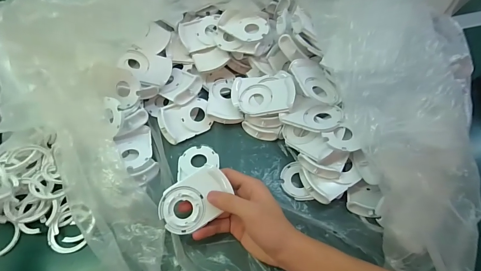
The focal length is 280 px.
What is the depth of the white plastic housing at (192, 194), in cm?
31.9
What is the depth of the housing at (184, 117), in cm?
42.5
